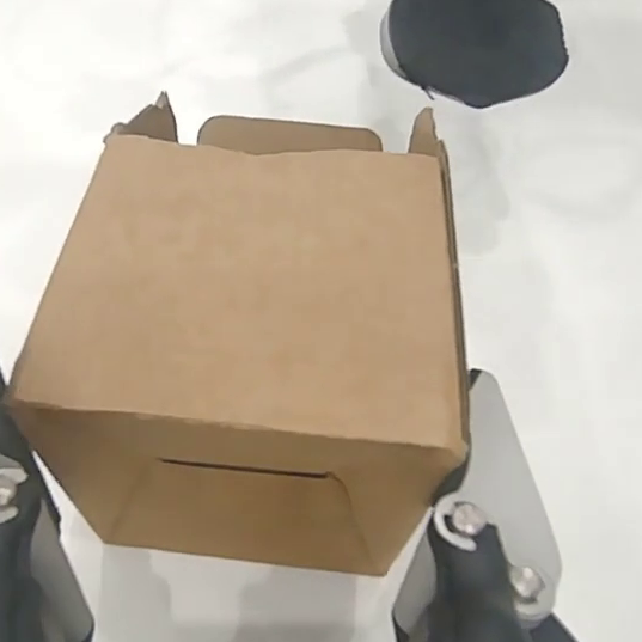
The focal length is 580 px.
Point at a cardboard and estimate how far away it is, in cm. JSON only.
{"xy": [238, 372], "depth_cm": 9.8}
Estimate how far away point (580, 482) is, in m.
0.172
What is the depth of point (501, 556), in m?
0.085
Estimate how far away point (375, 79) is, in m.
0.302
